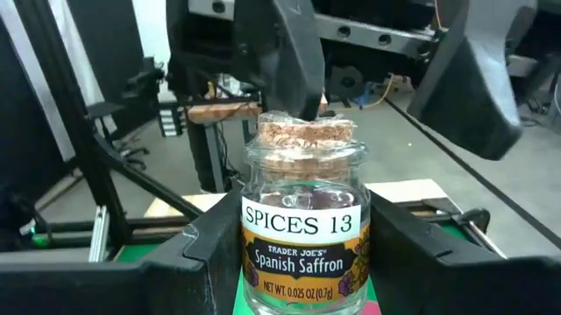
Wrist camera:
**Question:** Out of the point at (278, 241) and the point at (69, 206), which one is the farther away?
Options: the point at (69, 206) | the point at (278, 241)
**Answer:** the point at (69, 206)

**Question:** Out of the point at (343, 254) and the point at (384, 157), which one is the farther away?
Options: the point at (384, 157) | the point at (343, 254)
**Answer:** the point at (384, 157)

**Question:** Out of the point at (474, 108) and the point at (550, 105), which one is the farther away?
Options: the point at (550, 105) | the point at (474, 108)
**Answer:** the point at (550, 105)

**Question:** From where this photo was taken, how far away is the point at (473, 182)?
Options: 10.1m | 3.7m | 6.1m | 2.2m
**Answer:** 2.2m

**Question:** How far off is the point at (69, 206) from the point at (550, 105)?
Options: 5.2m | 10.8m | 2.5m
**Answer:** 5.2m

